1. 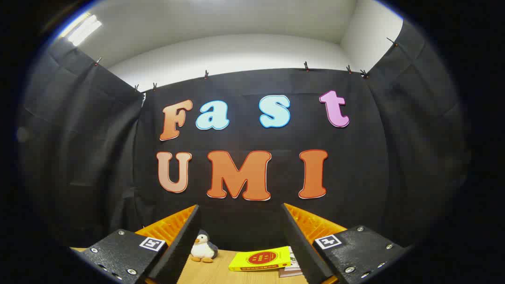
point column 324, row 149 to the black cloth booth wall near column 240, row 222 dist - 684 mm
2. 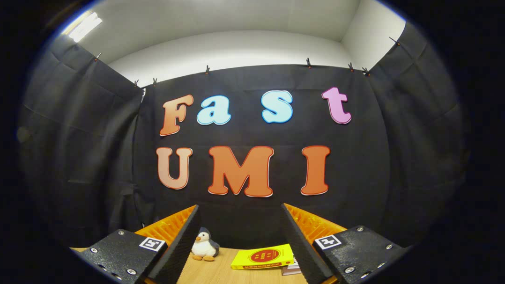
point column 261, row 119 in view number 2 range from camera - 924 mm
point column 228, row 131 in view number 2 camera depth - 933 mm
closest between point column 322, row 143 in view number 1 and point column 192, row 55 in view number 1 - Point column 322, row 143 in view number 1
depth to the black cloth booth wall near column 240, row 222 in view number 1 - 773 mm
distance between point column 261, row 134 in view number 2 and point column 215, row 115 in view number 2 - 342 mm
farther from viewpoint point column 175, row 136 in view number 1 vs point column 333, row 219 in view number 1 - Point column 175, row 136 in view number 1
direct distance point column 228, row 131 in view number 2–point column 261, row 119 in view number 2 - 218 mm
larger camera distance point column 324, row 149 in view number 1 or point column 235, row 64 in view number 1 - Point column 235, row 64 in view number 1
